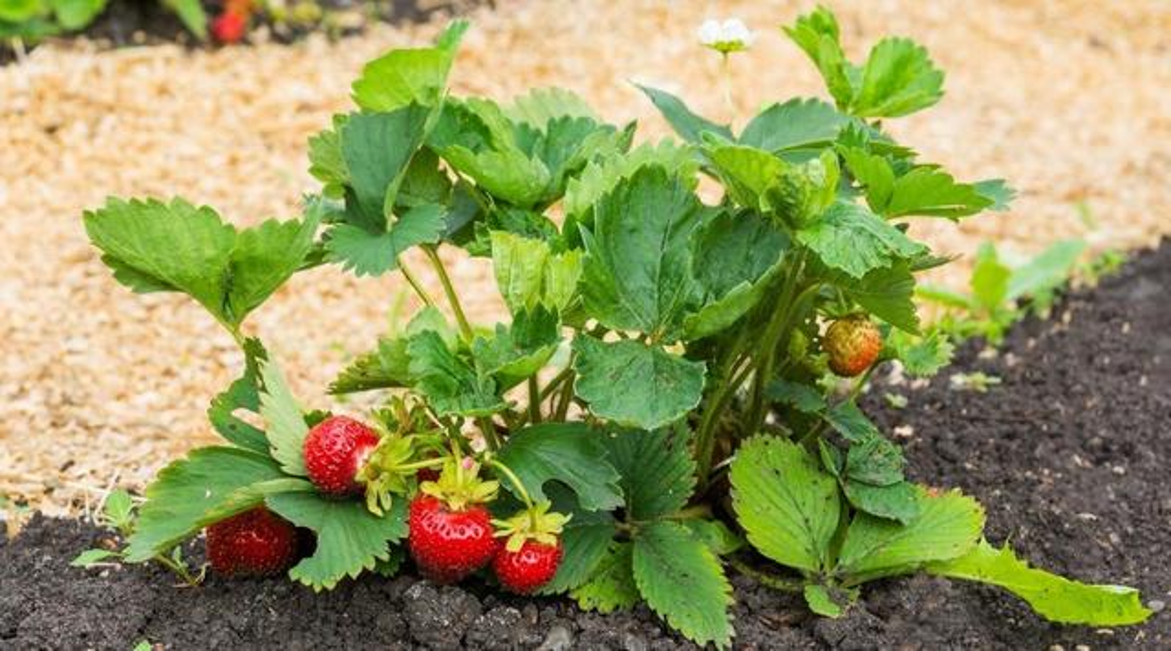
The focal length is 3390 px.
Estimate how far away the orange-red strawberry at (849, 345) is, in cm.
128.5
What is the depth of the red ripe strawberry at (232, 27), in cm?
205.1
